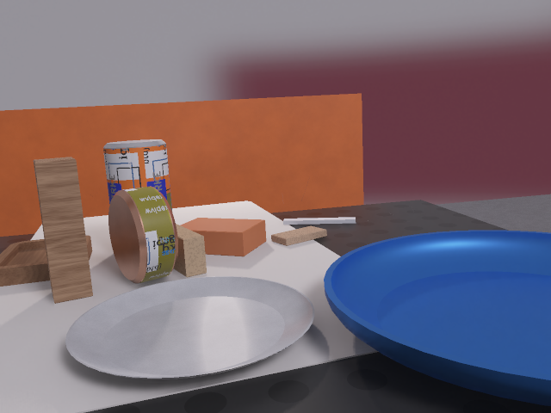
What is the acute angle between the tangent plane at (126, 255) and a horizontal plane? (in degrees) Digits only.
90
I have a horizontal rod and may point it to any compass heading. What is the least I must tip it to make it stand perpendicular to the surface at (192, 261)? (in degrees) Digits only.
0
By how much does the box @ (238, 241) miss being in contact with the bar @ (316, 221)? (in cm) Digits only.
8.6
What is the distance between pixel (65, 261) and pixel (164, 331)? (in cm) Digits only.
12.7
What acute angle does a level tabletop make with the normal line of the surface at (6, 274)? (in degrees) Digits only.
0
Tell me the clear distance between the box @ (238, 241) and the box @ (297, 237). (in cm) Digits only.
0.6
